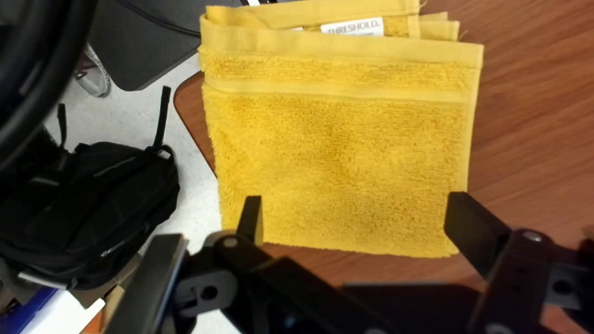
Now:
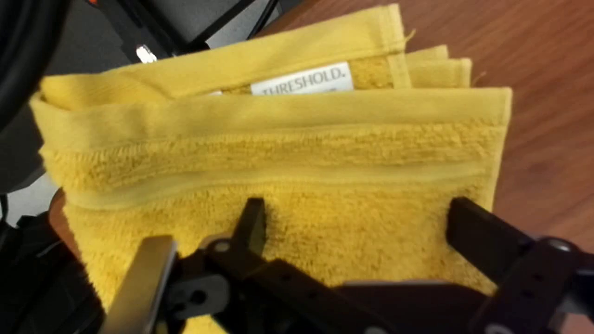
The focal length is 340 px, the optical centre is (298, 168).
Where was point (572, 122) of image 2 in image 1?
[523, 67]
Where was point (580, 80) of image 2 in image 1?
[531, 40]
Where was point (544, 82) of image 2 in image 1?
[508, 39]
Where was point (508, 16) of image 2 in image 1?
out of view
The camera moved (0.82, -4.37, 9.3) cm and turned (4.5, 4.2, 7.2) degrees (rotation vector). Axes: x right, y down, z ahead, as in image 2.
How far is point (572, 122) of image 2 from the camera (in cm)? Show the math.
In image 1: (523, 67)
Lens distortion: small
Without the rotation = (523, 67) rotated by (-4.5, -4.2, -7.2) degrees = (473, 75)
Parallax in x = 473 - 572 = -99 px
Pixels from centre = 473 - 298 = 175 px
Depth = (focal length * move right - pixels from centre * move ahead) / parallax = (340 * 0.82 - 175 * 9.3) / (-99) = (278.8 - 1627.5) / (-99) = -1348.7 / (-99) = 13.6 cm
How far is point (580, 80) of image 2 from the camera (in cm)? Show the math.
In image 1: (531, 40)
Lens distortion: small
Without the rotation = (531, 40) rotated by (-4.5, -4.2, -7.2) degrees = (476, 50)
Parallax in x = 476 - 580 = -104 px
Pixels from centre = 476 - 298 = 178 px
Depth = (focal length * move right - pixels from centre * move ahead) / parallax = (340 * 0.82 - 178 * 9.3) / (-104) = (278.8 - 1655.4) / (-104) = -1376.6 / (-104) = 13.2 cm
